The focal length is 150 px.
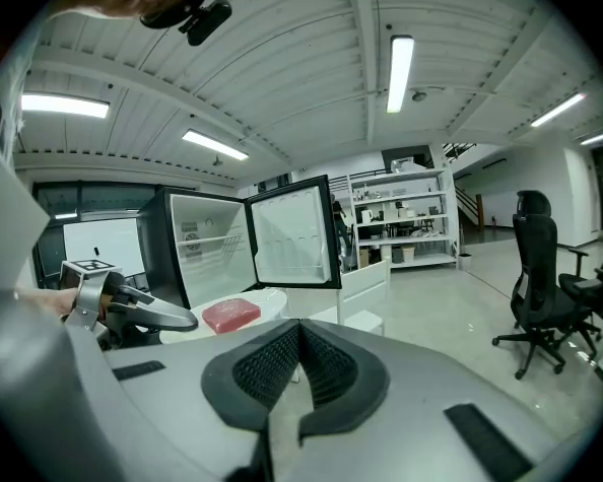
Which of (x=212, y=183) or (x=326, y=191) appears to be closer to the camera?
(x=326, y=191)

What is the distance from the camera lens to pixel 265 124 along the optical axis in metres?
2.17

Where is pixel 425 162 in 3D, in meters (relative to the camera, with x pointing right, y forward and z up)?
(2.962, 2.865, 1.891)

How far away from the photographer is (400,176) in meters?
2.49

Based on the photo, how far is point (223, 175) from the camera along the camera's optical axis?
3.77 meters

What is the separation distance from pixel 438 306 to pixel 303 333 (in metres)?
2.10

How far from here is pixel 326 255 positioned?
1.955 feet

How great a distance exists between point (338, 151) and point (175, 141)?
325.9 cm

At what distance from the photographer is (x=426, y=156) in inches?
110.56

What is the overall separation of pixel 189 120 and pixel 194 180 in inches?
75.74

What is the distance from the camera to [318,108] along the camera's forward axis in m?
1.94

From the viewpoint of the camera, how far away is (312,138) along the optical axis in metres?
2.83

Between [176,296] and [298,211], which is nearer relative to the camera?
[176,296]

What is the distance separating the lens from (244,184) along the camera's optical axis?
421.8 centimetres

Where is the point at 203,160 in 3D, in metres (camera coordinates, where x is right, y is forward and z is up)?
(-2.133, 2.822, 1.768)

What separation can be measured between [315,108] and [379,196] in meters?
1.96

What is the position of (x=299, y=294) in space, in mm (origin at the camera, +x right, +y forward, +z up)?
(-26, 2504, -910)

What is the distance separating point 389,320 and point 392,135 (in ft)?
11.62

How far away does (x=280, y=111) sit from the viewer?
1.92m

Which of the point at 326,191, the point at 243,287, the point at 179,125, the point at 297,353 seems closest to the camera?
the point at 297,353

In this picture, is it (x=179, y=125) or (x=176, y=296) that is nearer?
(x=176, y=296)

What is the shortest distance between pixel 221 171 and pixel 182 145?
59.93 inches

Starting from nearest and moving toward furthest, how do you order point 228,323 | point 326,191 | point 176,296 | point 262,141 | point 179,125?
point 228,323 → point 176,296 → point 326,191 → point 179,125 → point 262,141
